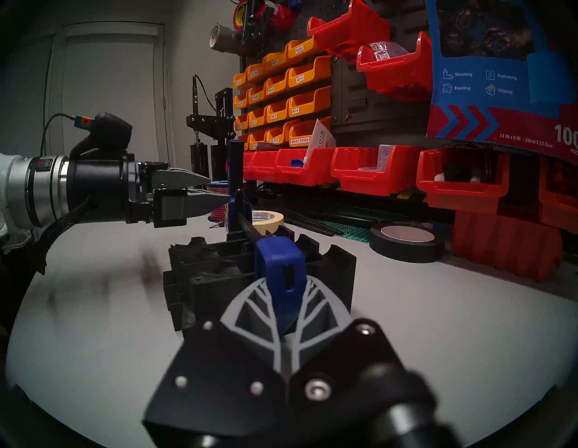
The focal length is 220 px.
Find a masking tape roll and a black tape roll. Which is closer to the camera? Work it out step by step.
Masking tape roll: at (273, 218), depth ~ 42.4 cm
Black tape roll: at (392, 240), depth ~ 30.1 cm
Comparison: 30.1 < 42.4
Answer: black tape roll
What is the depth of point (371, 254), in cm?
31.4
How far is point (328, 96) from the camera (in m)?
0.527
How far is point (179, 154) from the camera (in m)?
2.008
